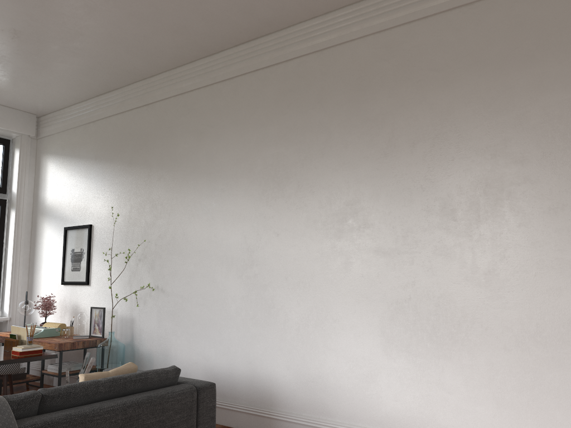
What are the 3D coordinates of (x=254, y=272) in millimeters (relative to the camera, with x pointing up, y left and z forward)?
(-483, 311, 4971)

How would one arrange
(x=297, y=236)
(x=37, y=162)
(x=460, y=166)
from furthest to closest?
1. (x=37, y=162)
2. (x=297, y=236)
3. (x=460, y=166)

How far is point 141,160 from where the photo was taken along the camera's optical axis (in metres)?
6.20

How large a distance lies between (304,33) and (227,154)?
4.84 ft

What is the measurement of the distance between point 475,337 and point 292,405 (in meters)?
1.81

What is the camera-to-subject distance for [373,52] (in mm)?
4416

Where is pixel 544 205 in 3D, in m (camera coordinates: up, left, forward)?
(0.13, -1.83, 3.50)

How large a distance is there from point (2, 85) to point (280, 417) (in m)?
5.51

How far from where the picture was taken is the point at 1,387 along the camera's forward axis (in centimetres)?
673

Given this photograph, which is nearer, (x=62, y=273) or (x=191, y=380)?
(x=191, y=380)

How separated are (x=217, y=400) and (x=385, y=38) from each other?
3863 mm

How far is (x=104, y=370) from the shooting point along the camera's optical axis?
14.7 ft

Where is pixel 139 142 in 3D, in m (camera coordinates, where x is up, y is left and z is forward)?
(1.04, 1.86, 6.27)

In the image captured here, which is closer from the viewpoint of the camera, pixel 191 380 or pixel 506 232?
pixel 506 232

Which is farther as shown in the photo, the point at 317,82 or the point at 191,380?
the point at 317,82

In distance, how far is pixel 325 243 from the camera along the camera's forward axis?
452cm

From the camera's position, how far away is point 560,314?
11.1 feet

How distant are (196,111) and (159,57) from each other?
0.74m

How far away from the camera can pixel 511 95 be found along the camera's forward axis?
370 centimetres

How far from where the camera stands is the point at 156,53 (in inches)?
219

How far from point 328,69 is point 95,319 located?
4089mm

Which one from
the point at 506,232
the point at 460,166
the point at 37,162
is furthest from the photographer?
the point at 37,162

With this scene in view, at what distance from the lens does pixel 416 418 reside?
388cm
